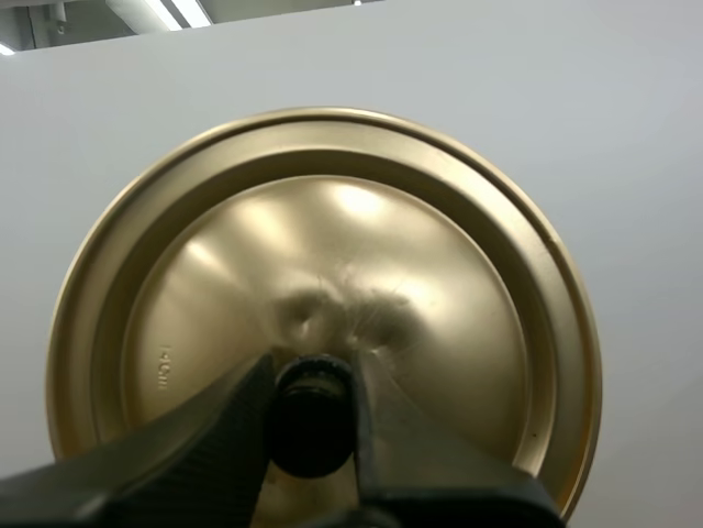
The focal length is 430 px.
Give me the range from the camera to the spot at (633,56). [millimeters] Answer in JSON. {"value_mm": 490}
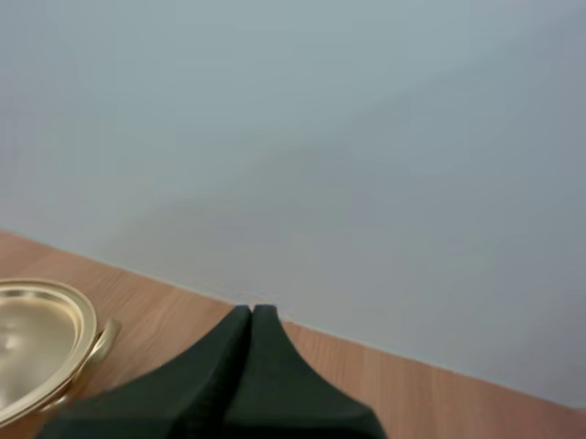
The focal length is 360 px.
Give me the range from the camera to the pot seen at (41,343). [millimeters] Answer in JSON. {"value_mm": 307}
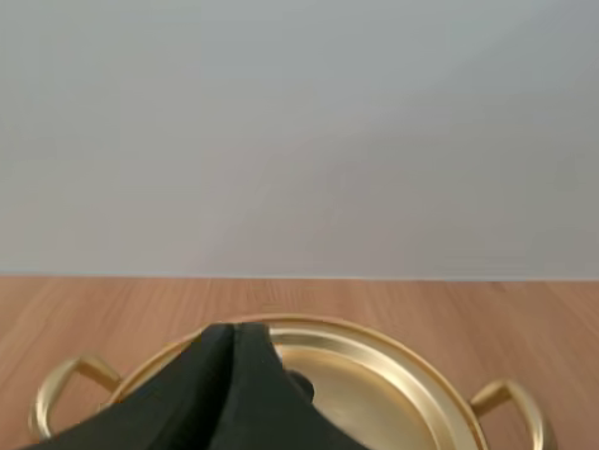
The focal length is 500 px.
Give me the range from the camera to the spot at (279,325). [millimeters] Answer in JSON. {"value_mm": 283}
